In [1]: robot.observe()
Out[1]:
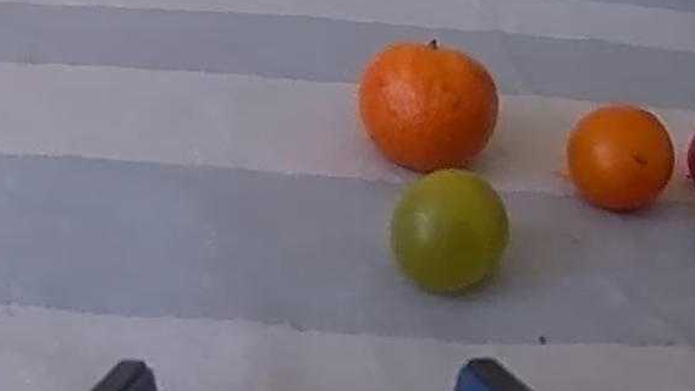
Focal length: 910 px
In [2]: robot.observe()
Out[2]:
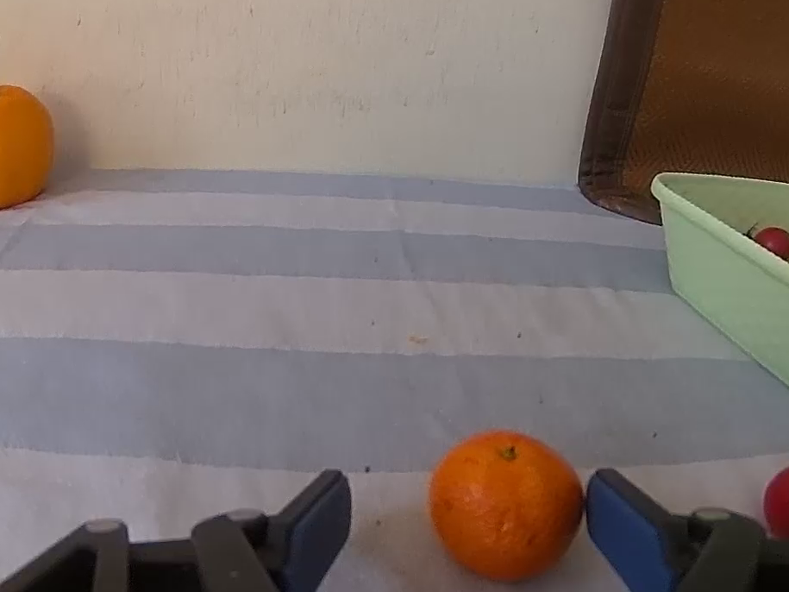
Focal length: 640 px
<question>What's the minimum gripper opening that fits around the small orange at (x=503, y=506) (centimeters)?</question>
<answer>~3.9 cm</answer>
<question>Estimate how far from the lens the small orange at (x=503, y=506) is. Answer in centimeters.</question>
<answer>~14.7 cm</answer>
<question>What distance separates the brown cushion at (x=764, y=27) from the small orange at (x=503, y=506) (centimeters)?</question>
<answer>~45.6 cm</answer>
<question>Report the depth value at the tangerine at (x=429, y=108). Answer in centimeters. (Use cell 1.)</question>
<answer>~24.3 cm</answer>
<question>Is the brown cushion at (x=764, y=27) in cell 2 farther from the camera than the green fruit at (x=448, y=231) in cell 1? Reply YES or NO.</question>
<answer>YES</answer>
